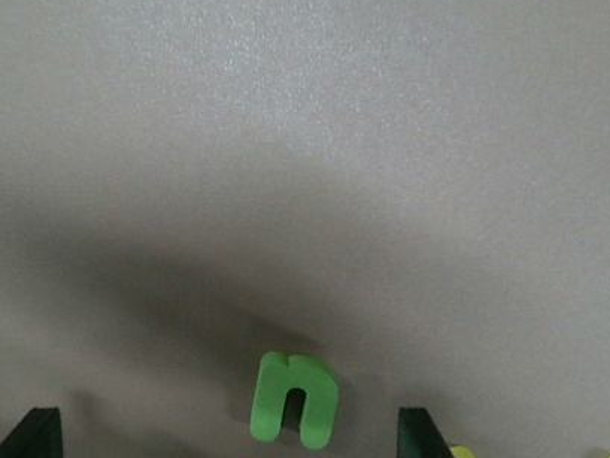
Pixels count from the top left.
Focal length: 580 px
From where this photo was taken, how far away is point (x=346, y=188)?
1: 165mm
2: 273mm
1
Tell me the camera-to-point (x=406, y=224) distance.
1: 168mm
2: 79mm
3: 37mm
1
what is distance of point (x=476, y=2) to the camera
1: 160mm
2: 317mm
1
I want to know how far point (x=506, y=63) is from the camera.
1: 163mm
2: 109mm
1
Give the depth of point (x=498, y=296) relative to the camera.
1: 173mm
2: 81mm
1
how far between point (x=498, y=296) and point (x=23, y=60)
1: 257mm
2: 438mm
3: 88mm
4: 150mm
4
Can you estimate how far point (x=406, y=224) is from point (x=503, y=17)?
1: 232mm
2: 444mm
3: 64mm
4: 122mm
3
